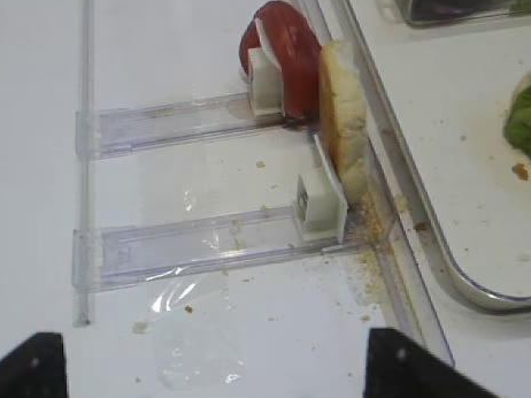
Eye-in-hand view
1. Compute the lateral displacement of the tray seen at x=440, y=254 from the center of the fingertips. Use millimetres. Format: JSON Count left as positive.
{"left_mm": -127}
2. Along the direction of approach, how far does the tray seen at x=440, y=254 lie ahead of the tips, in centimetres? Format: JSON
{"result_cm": 18.3}
